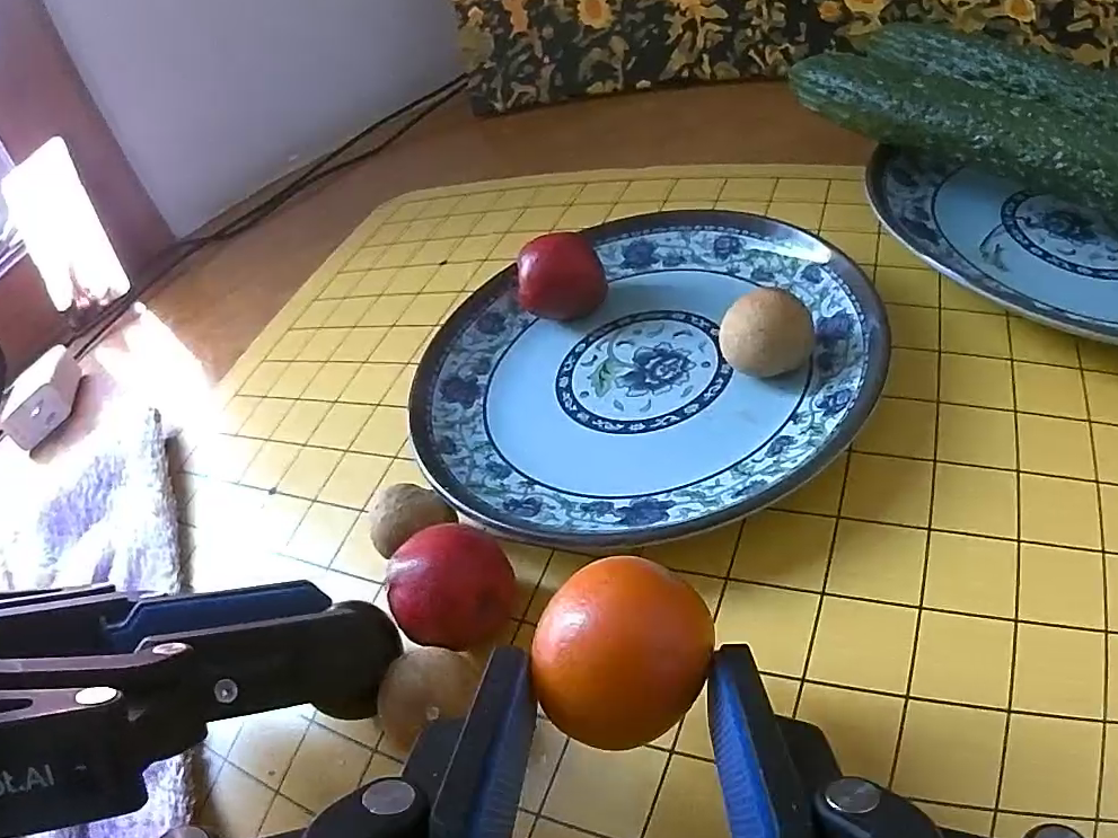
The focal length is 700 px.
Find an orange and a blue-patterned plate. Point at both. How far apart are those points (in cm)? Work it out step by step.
Orange: at (621, 653), depth ≈ 10.8 cm
Blue-patterned plate: at (608, 429), depth ≈ 20.1 cm
Difference in the image plane ≈ 4.3 cm
Depth difference = 20.1 - 10.8 = 9.3 cm
Total distance = sqrt(difference in the image plane^2 + depth difference^2) = sqrt(4.3^2 + 9.3^2) = 10.2 cm
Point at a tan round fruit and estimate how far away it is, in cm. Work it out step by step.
Pixel: (765, 337)
Edges: (719, 332), (812, 332)
Size in the image = 812 - 719 = 93 px
Actual size ≈ 2.6 cm
Distance = focal length * actual size / size in the image = 700 * 2.6 / 93 = 19.6 cm
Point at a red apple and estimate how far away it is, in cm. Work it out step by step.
Pixel: (557, 266)
Edges: (517, 278), (604, 274)
Size in the image = sqrt((604 - 517)^2 + (278 - 274)^2) = 87 px
Actual size ≈ 2.9 cm
Distance = focal length * actual size / size in the image = 700 * 2.9 / 87 = 23.3 cm
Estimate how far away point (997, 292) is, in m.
0.177
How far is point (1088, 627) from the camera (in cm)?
13.3
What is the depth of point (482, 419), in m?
0.215
